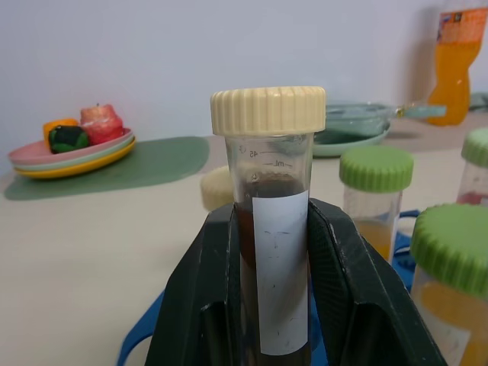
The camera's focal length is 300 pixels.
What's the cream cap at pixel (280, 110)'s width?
1.2 cm.
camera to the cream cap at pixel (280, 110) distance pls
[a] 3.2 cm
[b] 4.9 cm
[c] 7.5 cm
c
